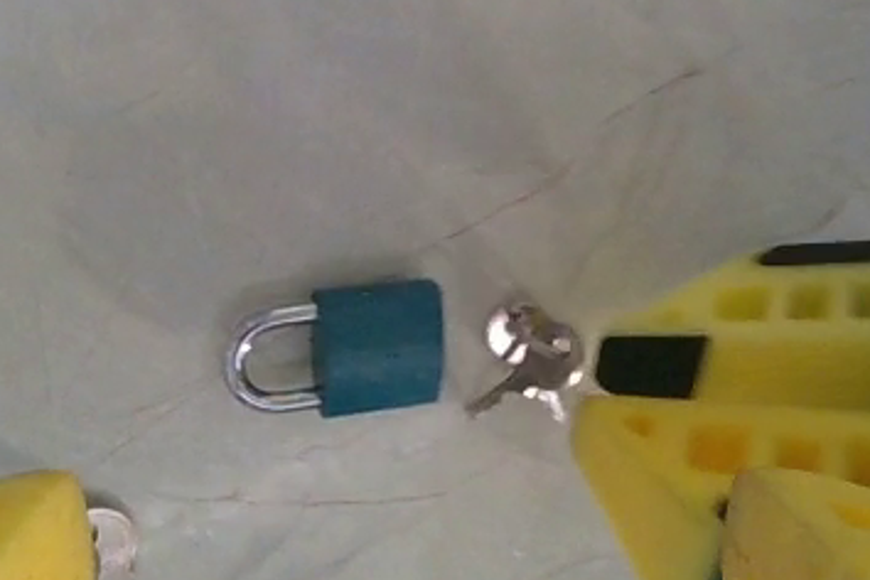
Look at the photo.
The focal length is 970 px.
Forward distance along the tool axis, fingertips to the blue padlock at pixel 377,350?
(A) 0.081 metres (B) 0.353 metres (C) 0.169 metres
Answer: A
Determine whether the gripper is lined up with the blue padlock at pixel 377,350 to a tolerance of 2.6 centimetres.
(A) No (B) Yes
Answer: A
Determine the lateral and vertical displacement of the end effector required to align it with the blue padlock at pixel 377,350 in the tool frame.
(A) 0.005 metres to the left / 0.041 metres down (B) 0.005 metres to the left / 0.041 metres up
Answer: A
